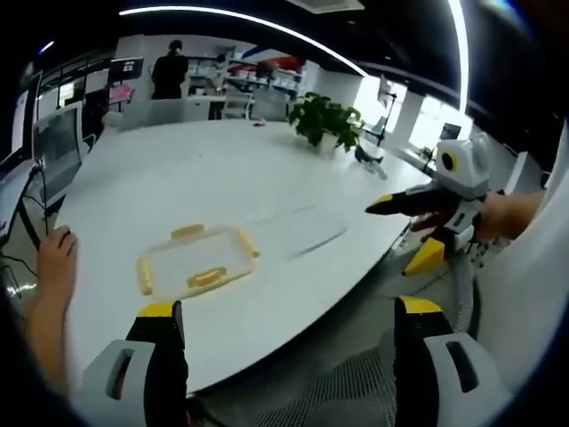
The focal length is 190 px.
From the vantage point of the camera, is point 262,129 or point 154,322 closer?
point 154,322

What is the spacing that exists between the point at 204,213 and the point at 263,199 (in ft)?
0.49

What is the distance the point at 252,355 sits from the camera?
0.18 meters

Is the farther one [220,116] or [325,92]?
[325,92]

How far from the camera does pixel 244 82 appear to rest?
395.4 centimetres

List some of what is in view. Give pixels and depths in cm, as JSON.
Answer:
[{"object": "container", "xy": [195, 257], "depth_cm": 27.7}, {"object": "desk", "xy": [178, 177], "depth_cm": 44.9}]

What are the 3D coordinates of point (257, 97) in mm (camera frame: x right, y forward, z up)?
(-484, 2444, 1769)

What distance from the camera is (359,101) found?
481.5 cm

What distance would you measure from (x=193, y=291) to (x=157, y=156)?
0.55m

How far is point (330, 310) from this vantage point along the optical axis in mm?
271

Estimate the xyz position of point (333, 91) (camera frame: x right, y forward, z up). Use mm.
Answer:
(1517, 5314, 4181)

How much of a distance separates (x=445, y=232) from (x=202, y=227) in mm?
351

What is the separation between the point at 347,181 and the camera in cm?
69.2

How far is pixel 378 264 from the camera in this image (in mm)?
384

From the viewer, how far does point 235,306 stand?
23.3 centimetres

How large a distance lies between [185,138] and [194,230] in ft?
2.11

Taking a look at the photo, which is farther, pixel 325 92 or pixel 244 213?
pixel 325 92

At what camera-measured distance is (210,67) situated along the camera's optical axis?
325.6cm
